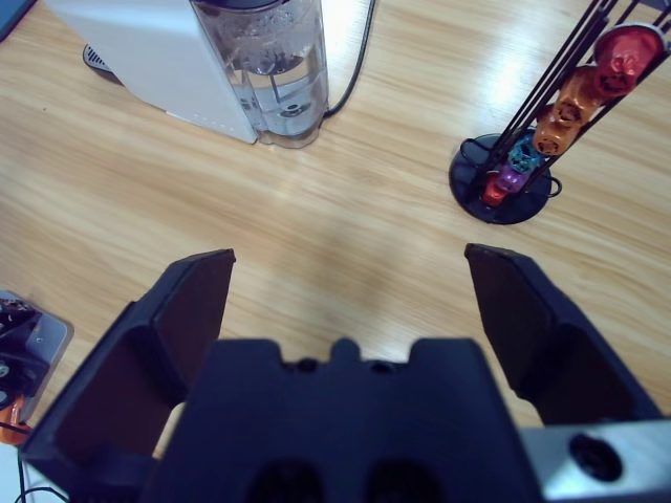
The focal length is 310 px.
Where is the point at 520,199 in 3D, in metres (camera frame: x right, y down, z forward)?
(0.190, -0.072, 0.335)

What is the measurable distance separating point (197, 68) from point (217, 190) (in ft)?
0.414

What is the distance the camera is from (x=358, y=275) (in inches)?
13.27

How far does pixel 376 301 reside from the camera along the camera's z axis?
330 mm

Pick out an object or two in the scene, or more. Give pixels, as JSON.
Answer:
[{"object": "cable", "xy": [360, 60]}, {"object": "water tank", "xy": [271, 73]}]

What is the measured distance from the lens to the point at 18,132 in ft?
1.291

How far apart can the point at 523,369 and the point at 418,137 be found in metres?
0.344

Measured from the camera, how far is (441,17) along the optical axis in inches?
16.21

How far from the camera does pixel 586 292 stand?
12.80 inches

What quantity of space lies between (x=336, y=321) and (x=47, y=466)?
28.4 centimetres

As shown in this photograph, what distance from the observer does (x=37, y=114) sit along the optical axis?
0.399 meters

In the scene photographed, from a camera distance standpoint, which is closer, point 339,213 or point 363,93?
point 339,213

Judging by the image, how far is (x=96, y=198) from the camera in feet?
1.206

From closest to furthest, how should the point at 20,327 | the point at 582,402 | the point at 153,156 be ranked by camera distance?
1. the point at 582,402
2. the point at 20,327
3. the point at 153,156

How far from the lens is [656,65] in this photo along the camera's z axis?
0.521 ft

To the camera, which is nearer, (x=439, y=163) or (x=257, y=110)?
(x=257, y=110)

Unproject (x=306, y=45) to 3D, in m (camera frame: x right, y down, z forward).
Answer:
(-0.032, -0.186, 0.261)

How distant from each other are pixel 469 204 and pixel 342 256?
150 mm
